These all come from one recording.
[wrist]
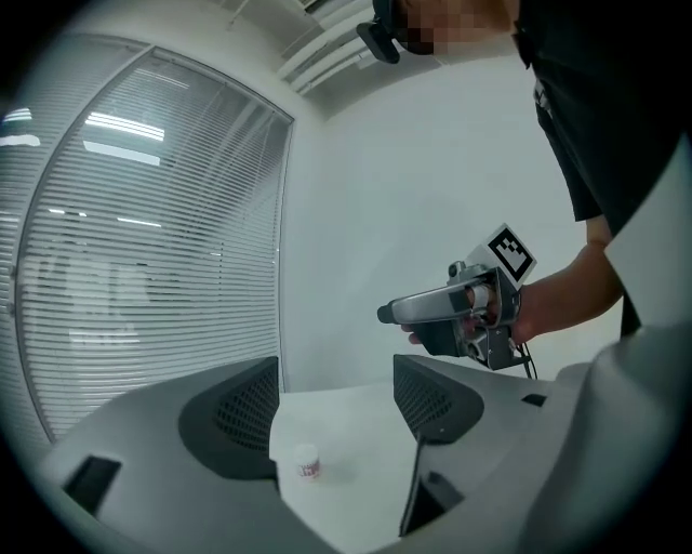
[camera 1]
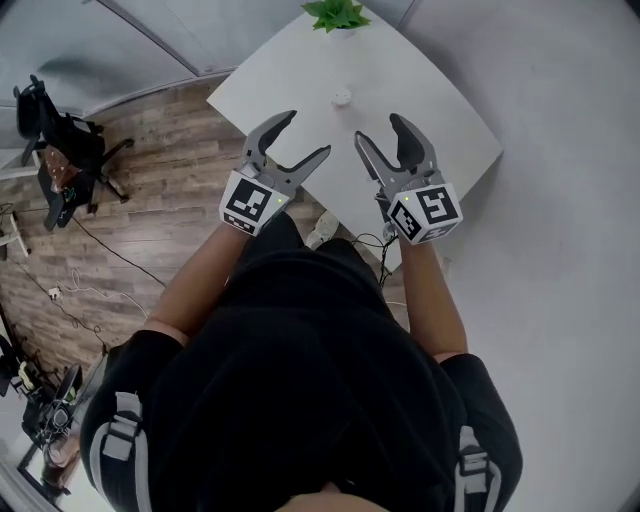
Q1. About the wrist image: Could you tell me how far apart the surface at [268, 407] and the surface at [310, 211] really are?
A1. 43 in

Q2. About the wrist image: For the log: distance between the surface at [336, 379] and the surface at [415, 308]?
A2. 36 in

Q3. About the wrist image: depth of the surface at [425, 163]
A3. 28 in

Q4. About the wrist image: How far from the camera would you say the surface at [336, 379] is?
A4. 34 in

